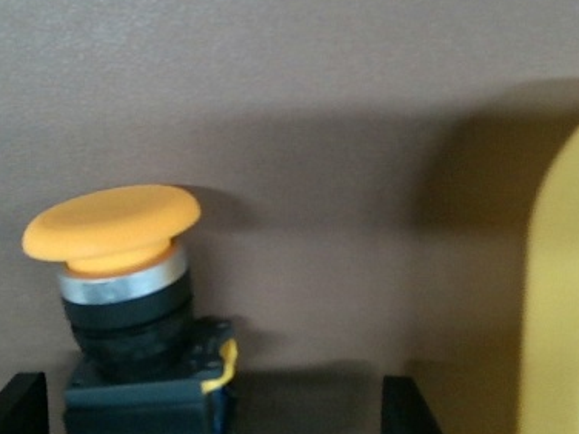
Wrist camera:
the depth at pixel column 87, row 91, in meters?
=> Roughly 0.144 meters.
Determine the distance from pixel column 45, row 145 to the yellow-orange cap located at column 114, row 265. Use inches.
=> approx 1.7 inches
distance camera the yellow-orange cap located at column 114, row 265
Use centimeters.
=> It's about 12.4 centimeters away.
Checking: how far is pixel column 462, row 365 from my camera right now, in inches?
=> Looks like 6.2 inches.
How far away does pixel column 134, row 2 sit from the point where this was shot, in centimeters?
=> 13.9 centimeters.
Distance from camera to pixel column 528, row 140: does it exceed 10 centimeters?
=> Yes
